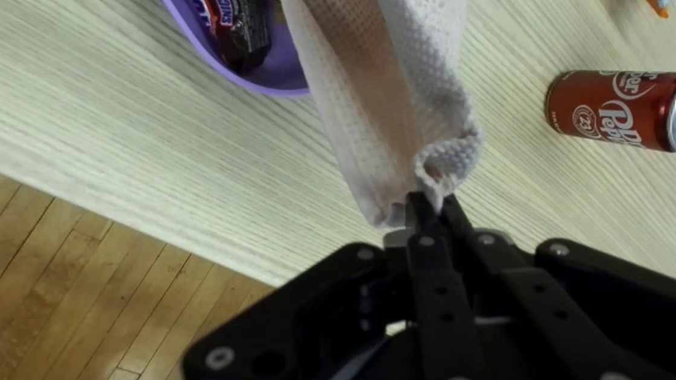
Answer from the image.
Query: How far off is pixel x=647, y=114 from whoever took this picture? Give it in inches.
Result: 11.7
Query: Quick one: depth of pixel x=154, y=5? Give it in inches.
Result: 9.5
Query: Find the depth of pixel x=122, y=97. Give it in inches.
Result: 9.8
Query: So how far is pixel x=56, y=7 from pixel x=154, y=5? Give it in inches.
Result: 1.8
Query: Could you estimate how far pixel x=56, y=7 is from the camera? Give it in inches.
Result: 8.9
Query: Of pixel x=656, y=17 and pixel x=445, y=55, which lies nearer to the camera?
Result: pixel x=445, y=55
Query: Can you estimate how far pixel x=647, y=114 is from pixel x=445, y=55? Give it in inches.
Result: 9.0
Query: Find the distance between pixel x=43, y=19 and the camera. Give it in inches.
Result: 8.9
